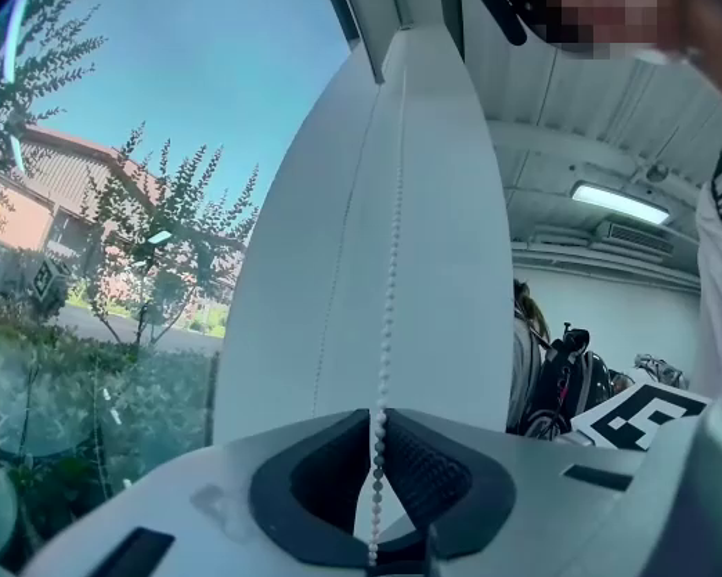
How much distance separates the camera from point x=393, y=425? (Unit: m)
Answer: 0.080 metres
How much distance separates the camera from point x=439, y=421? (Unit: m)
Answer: 0.075 metres
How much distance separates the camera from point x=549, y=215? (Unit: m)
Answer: 1.773 metres
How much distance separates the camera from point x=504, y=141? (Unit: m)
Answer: 1.155 metres
